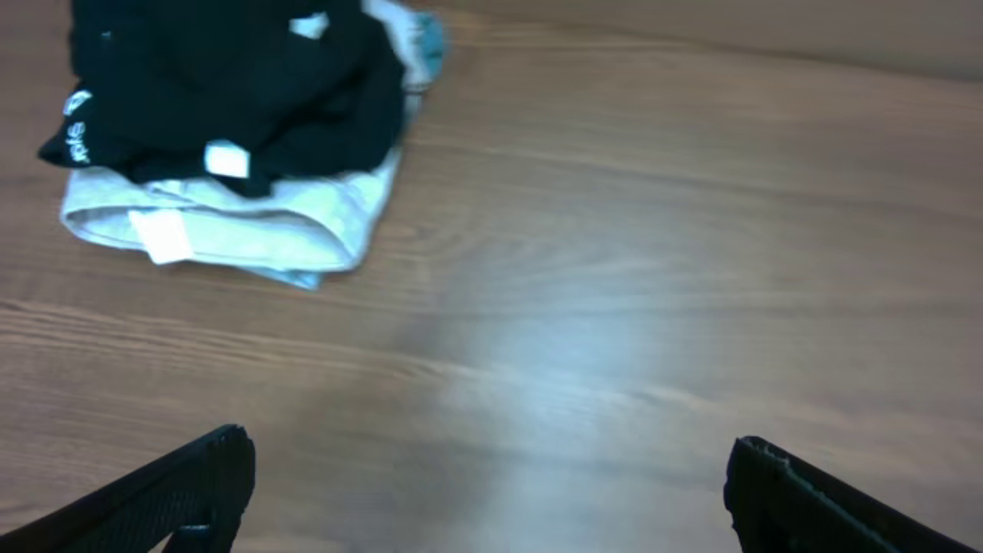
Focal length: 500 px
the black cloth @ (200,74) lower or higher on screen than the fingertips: higher
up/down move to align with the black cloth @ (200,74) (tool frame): 1.9 in up
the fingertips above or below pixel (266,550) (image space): above
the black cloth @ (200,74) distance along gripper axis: 12.2 in
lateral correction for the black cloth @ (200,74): left
